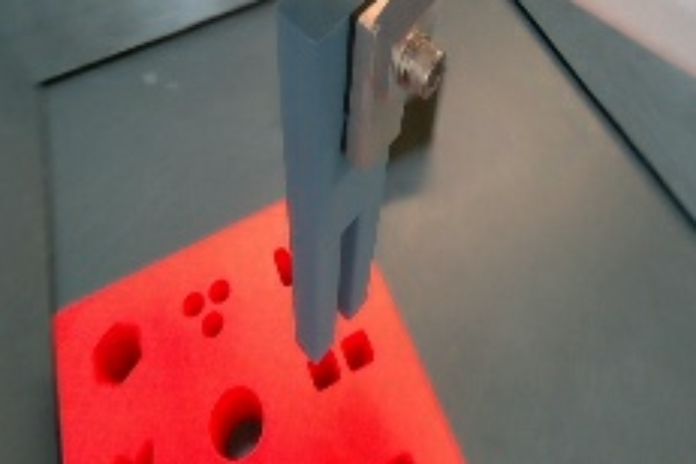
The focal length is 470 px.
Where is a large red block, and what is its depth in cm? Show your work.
Pixel: (200, 444)
Edge pixels: (61, 417), (433, 393)
Span in the image = sqrt((433 - 61)**2 + (417 - 393)**2) = 373 px
Physical span ~ 24.5 cm
Depth = focal length * physical span / span in the image = 470 * 24.5 / 373 = 30.9 cm
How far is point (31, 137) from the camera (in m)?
0.476
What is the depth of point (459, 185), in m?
0.439
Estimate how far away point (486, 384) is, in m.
0.355
